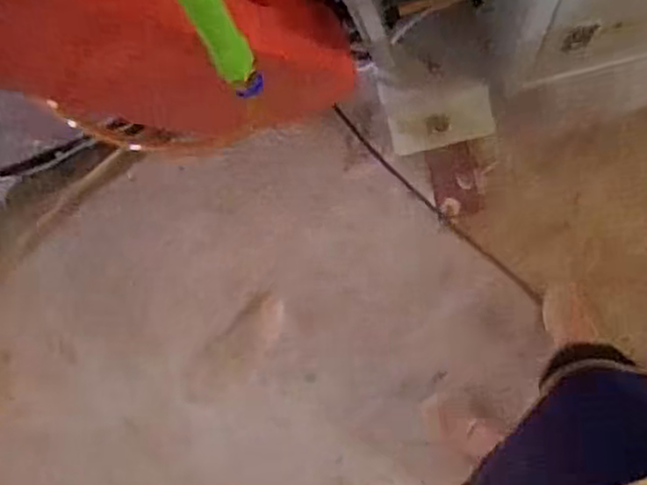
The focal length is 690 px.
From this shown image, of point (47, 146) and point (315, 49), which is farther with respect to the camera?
point (47, 146)

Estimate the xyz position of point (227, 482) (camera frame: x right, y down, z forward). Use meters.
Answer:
(-0.177, 0.455, 1.295)

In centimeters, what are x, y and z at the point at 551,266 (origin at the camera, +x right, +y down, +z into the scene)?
(39.8, 4.4, 117.6)

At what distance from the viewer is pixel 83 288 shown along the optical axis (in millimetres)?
1311

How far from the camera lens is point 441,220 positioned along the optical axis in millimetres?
1187

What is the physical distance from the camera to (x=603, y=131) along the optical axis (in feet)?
3.748

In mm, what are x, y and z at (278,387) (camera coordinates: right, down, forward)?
(-79, 269, 1266)

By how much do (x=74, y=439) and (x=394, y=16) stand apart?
3.129 feet

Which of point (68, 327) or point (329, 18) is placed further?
point (68, 327)

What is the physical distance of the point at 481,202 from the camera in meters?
1.186

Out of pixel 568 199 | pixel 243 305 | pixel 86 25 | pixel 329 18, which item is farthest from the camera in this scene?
pixel 243 305

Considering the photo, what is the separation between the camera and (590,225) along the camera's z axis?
3.795 feet

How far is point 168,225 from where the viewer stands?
1296mm

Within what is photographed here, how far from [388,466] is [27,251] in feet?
2.522

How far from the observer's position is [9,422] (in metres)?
1.327

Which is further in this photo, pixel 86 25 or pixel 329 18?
pixel 329 18

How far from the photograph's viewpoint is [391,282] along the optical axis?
1229 mm

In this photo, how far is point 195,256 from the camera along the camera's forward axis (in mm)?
1292

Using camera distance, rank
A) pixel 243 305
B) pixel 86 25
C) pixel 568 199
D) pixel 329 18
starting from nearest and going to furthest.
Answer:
pixel 86 25 → pixel 329 18 → pixel 568 199 → pixel 243 305

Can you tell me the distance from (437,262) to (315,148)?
29.2cm

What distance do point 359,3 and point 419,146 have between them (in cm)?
44.5

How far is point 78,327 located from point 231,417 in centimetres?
32.4

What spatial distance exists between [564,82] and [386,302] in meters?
0.477
